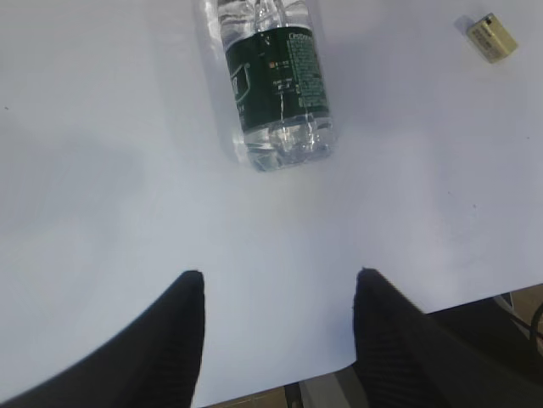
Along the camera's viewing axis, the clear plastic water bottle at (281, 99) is 10 in out.
